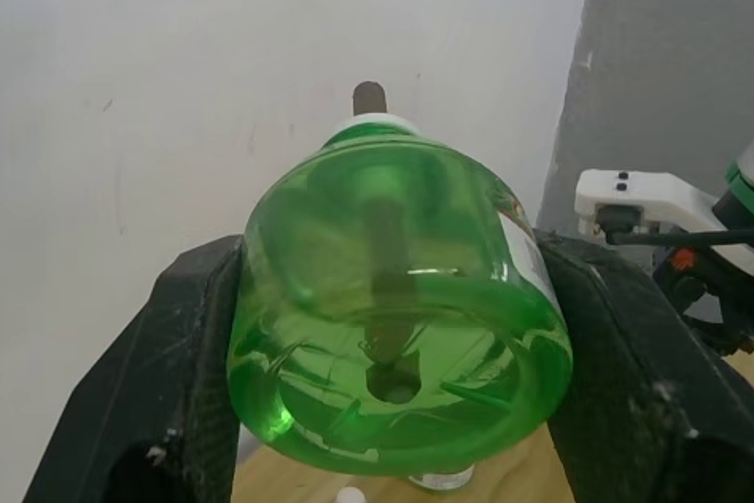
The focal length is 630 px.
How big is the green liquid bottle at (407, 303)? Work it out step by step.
Real size ~ 4.5 cm
Edge pixels: (383, 475), (430, 141)
Size in the image = sqrt((430 - 383)**2 + (475 - 141)**2) = 337 px
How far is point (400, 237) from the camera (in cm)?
7.5
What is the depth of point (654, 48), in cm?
64.9
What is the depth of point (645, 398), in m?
0.061
